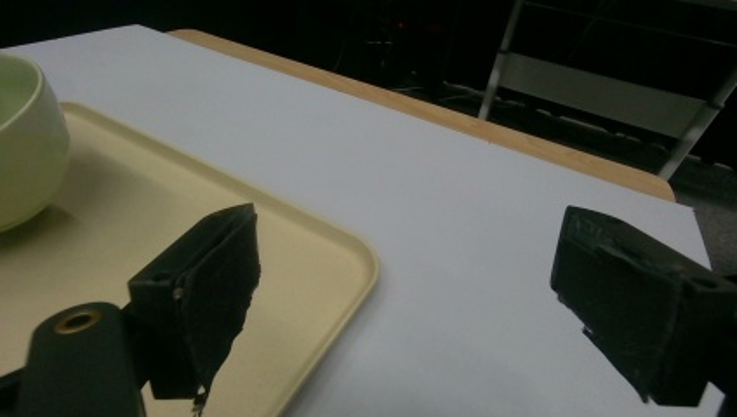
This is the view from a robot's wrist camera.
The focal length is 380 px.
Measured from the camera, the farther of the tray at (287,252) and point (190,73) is point (190,73).
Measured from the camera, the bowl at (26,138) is 211 mm away.
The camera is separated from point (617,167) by 448 mm.
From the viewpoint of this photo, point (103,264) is 236 mm away.
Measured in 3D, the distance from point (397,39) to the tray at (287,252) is 1545 mm.
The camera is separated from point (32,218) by 260 mm.
